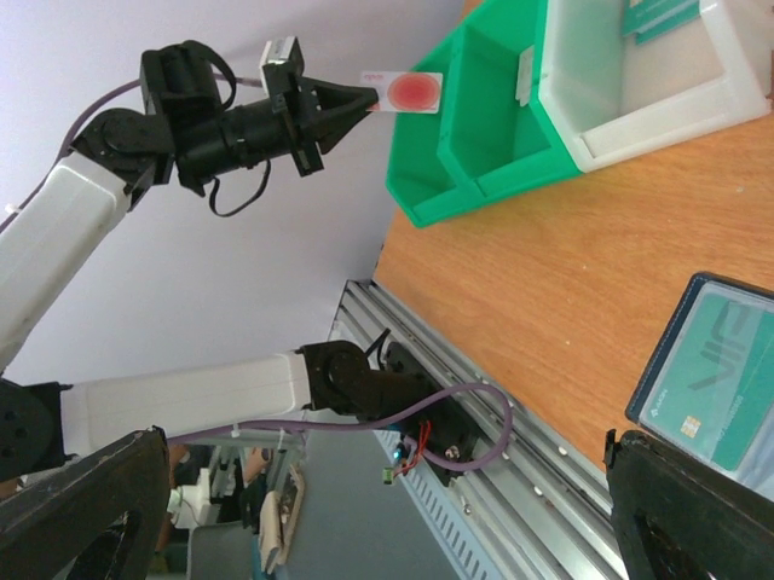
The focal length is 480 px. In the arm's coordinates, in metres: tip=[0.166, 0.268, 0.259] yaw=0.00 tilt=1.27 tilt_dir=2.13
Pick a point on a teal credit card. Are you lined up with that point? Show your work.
Teal credit card: pixel (710, 398)
Where the gripper would land if lowered vertically: right of the image
Gap right in the image ≈ -0.052 m
Gap up in the image ≈ 0.055 m
Image right, in the arm's axes = (cos(yaw), sin(yaw)) = (cos(0.00), sin(0.00)) = (1.000, 0.000)
Image up, in the arm's axes = (-sin(yaw), cos(yaw)) = (0.000, 1.000)
Move = gap right * image right + gap up * image up = -0.052 * (1.000, 0.000) + 0.055 * (0.000, 1.000) = (-0.052, 0.055) m
New position = tip + move = (0.166, 0.268) + (-0.052, 0.055) = (0.114, 0.323) m
Length of the move = sqrt((-0.052)^2 + 0.055^2) = 0.076 m
Lined up (within 0.02 m)? 0.076 >= 0.02, so no
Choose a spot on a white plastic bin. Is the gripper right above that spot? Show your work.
White plastic bin: pixel (622, 99)
Where the gripper would land if lowered vertically: right of the image
Gap right in the image ≈ -0.044 m
Gap up in the image ≈ 0.287 m
Image right, in the arm's axes = (cos(yaw), sin(yaw)) = (cos(0.00), sin(0.00)) = (1.000, 0.000)
Image up, in the arm's axes = (-sin(yaw), cos(yaw)) = (0.000, 1.000)
Move = gap right * image right + gap up * image up = -0.044 * (1.000, 0.000) + 0.287 * (0.000, 1.000) = (-0.044, 0.287) m
New position = tip + move = (0.166, 0.268) + (-0.044, 0.287) = (0.122, 0.555) m
Length of the move = sqrt((-0.044)^2 + 0.287^2) = 0.290 m
Lined up (within 0.02 m)? 0.290 >= 0.02, so no
